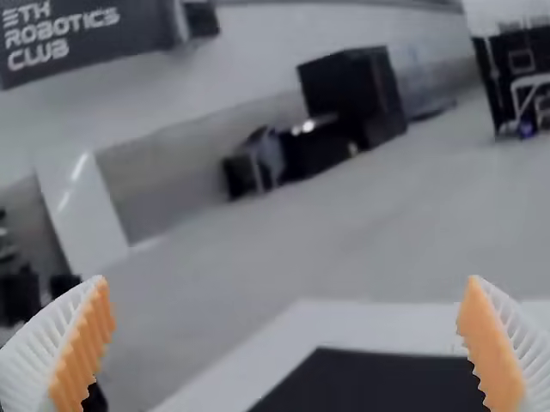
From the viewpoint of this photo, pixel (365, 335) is 46.1 in away.
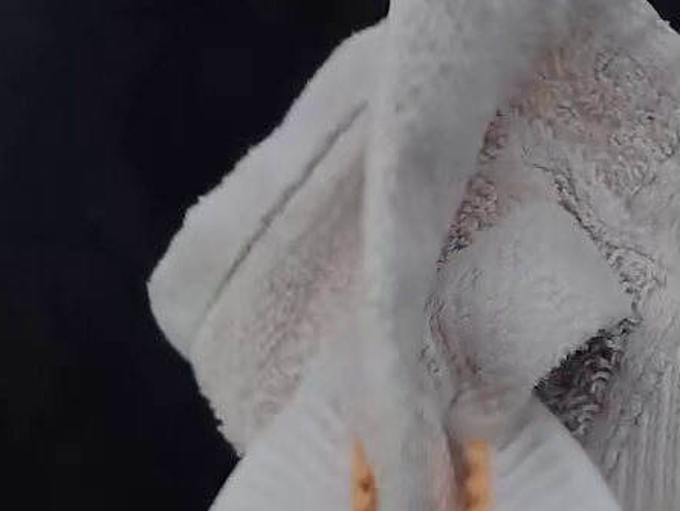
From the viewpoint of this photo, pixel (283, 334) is 6.6 in away.
